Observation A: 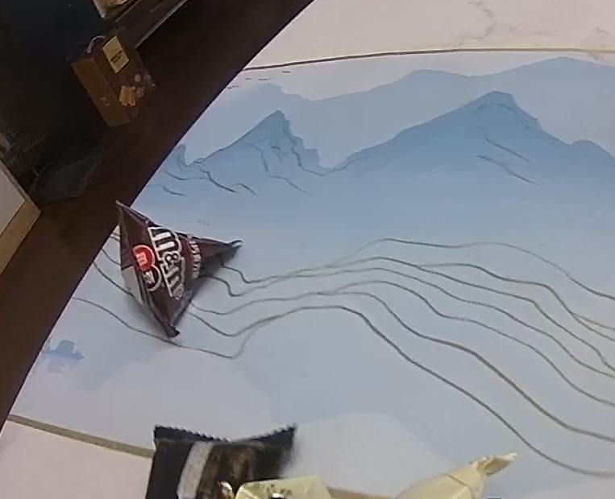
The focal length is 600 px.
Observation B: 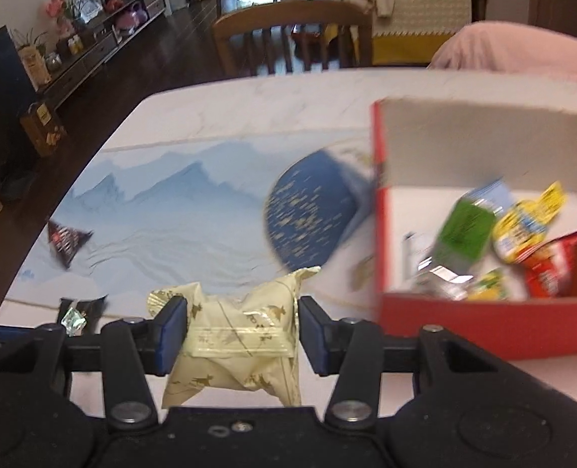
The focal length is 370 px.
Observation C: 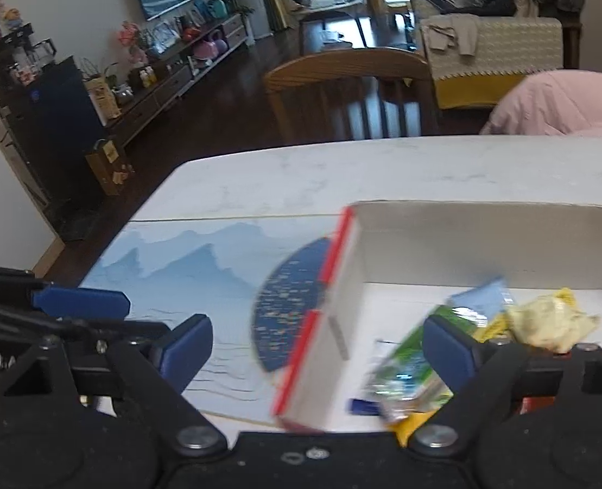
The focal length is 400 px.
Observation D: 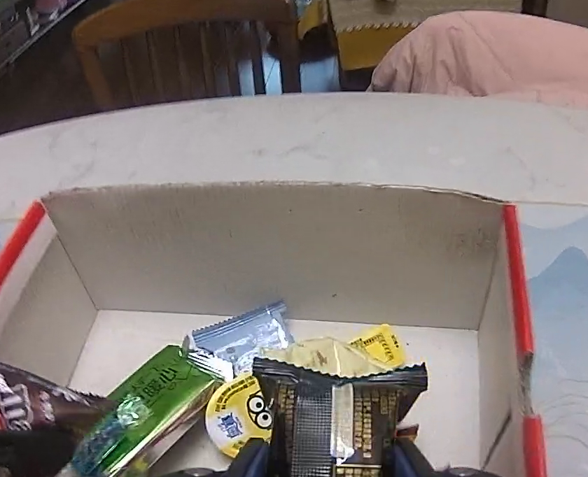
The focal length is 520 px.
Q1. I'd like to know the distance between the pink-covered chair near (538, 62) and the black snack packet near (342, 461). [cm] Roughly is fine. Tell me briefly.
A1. Straight line: 66 centimeters.

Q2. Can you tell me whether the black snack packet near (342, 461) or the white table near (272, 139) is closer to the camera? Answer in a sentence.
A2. Pretty sure it's the black snack packet.

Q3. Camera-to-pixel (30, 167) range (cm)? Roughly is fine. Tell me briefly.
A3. 54 centimeters or so.

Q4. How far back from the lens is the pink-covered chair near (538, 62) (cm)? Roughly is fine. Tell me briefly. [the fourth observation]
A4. Somewhere near 62 centimeters.

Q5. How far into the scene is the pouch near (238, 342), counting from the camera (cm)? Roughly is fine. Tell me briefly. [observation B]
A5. Maybe 13 centimeters.

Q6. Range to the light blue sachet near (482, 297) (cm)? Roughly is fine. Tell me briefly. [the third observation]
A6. Looks like 35 centimeters.

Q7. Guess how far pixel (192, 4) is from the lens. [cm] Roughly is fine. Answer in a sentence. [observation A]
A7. It's 290 centimeters away.

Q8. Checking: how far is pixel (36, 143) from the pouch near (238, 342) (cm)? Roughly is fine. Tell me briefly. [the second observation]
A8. Roughly 245 centimeters in a straight line.

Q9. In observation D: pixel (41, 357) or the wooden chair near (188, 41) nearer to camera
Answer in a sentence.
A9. Pixel (41, 357) is the nearer one.

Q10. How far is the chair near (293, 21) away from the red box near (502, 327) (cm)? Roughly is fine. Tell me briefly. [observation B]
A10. Looks like 95 centimeters.

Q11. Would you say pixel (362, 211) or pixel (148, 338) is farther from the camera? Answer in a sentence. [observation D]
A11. Pixel (148, 338) is the farther one.

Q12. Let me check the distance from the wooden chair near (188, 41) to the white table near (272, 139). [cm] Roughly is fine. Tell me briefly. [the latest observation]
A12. 63 centimeters or so.

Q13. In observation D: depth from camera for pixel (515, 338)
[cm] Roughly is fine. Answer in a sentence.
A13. The camera is 20 centimeters from pixel (515, 338).

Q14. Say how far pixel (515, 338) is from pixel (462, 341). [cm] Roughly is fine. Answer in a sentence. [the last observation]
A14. I get 12 centimeters.

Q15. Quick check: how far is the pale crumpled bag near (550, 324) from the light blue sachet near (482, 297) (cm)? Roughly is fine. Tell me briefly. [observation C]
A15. 8 centimeters or so.

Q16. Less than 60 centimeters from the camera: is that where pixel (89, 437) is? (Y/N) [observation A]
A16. Y

